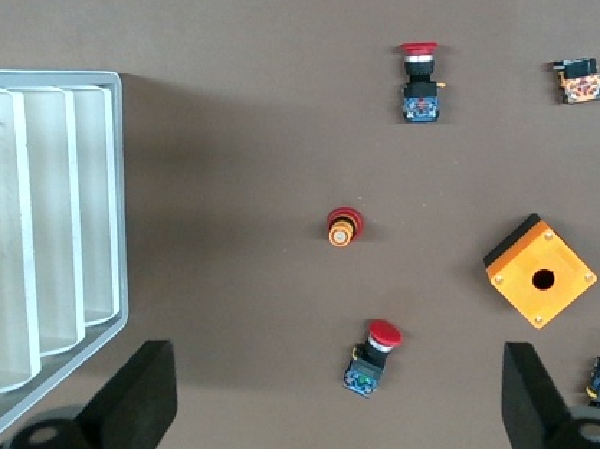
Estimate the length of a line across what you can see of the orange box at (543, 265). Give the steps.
True span ≈ 7.7 cm
Opposite edges: (508, 299), (565, 245)
Span in pixels = √((565 − 508)² + (299 − 245)²) = 79 px
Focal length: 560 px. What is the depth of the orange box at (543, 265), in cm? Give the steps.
Depth = focal length × true span / span in pixels = 560 × 7.7 / 79 = 54.6 cm
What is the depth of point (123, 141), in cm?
60.3
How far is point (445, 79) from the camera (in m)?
0.574
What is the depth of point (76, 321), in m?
0.544
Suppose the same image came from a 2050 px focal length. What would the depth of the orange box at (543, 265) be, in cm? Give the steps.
Depth = focal length × true span / span in pixels = 2050 × 7.7 / 79 = 199.8 cm
